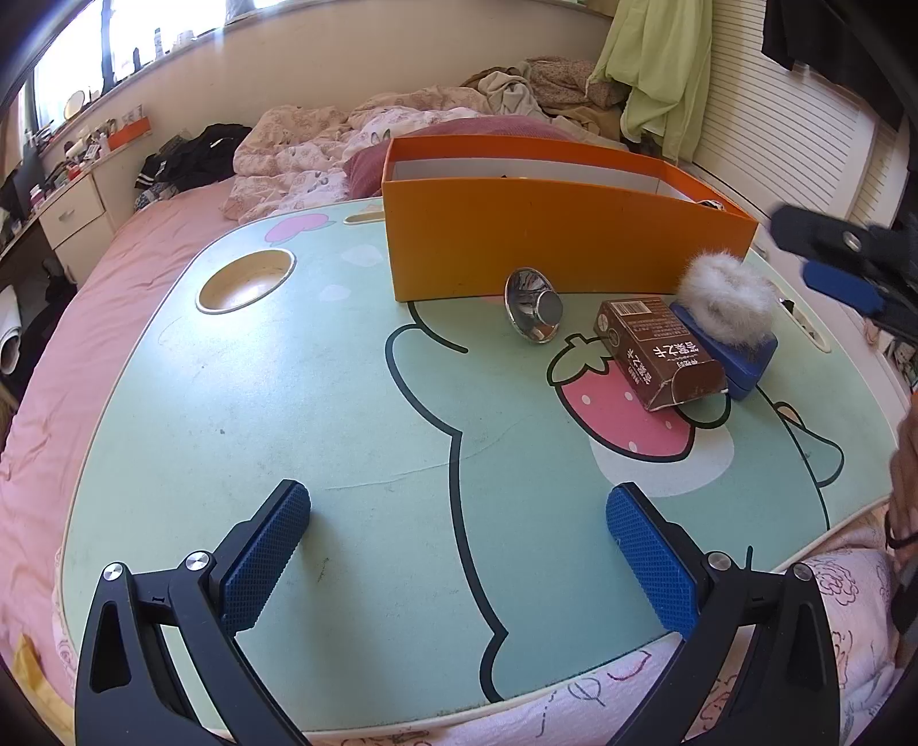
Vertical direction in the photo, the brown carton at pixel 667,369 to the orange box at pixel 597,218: up.
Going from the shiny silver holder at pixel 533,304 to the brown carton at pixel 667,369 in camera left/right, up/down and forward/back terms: 5.3 cm to the right, 2.9 cm down and 2.2 cm back.
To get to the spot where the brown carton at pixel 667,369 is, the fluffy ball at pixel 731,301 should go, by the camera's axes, 4.1 cm to the left, 3.2 cm down and 0.3 cm forward.
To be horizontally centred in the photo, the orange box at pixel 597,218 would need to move left.
